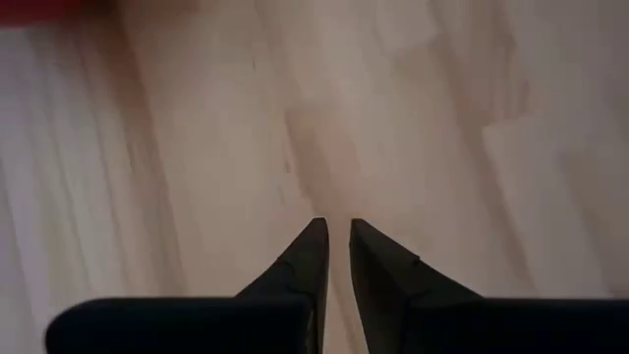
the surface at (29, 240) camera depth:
271 millimeters
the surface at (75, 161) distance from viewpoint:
269 millimeters
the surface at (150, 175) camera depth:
261 millimeters
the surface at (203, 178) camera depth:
255 millimeters
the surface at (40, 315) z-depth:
267 millimeters
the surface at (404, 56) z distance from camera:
241 millimeters
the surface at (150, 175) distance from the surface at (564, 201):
315 millimeters
